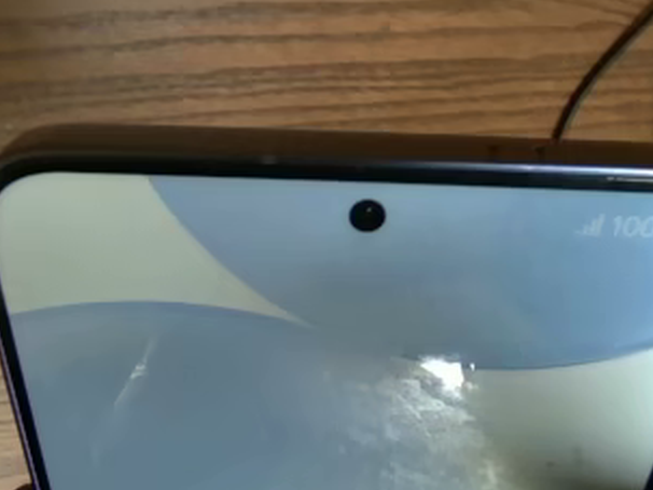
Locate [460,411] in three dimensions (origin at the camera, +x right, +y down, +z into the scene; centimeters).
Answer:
(1.4, 1.7, 7.3)

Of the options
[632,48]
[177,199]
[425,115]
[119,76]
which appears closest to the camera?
[177,199]

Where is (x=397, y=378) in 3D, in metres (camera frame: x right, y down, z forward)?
(0.007, 0.014, 0.071)

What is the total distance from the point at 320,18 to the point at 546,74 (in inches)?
4.56

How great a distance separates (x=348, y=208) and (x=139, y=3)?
0.177 m

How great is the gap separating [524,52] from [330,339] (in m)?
0.259

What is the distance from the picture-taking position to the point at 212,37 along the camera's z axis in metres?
0.230

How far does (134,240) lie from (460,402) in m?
0.037

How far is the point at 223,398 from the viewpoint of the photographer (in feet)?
0.236

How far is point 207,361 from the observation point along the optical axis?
7.0 centimetres

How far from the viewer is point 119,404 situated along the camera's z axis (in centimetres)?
7.3

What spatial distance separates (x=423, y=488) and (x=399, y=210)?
0.035 metres

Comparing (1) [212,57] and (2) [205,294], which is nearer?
(2) [205,294]

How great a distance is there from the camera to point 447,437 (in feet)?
0.244

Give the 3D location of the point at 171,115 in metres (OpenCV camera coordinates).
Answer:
(-0.051, -0.043, 0.234)

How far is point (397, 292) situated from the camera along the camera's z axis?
0.066 meters

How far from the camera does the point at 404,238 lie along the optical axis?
0.064m

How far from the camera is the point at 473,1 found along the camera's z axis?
0.273 metres

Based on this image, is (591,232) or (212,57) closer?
(591,232)

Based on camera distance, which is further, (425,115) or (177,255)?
(425,115)

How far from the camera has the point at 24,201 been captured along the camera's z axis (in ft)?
0.204

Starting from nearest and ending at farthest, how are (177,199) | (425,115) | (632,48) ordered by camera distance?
(177,199) → (425,115) → (632,48)
